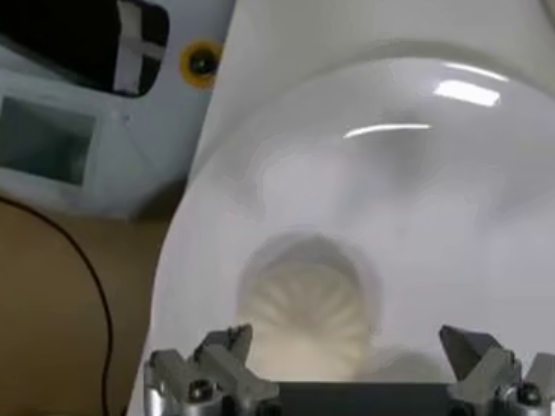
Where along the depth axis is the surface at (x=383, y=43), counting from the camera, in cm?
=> 33.2 cm
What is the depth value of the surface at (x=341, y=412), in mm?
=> 149 mm
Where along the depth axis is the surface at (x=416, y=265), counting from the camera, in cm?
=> 31.0 cm
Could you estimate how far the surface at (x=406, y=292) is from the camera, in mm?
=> 309 mm
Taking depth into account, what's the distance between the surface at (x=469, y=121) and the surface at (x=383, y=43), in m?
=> 0.081 m
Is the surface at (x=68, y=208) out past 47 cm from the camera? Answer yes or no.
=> yes
